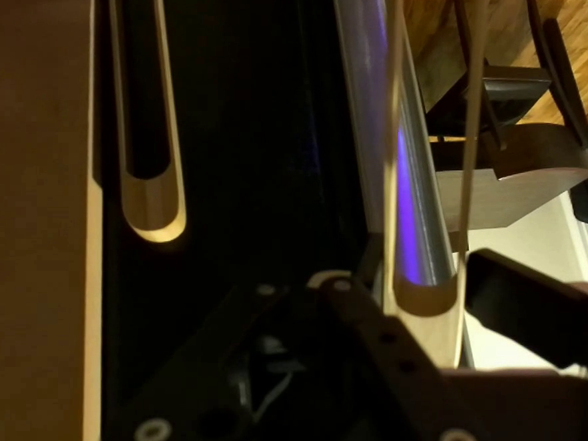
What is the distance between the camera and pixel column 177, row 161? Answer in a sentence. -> Relative to the camera, pixel column 177, row 161 sits at a depth of 22.9 centimeters.
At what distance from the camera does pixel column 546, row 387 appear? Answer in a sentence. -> Measured from the camera, pixel column 546, row 387 is 8.8 centimeters away.
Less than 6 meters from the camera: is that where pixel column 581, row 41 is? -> Yep.
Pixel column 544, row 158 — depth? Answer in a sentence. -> The camera is separated from pixel column 544, row 158 by 162.4 centimeters.
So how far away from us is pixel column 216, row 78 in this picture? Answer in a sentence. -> Looking through the camera, pixel column 216, row 78 is about 27.5 centimeters away.
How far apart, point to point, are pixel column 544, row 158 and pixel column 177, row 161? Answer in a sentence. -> A string stretched from pixel column 544, row 158 to pixel column 177, row 161 would measure 168.3 centimeters.
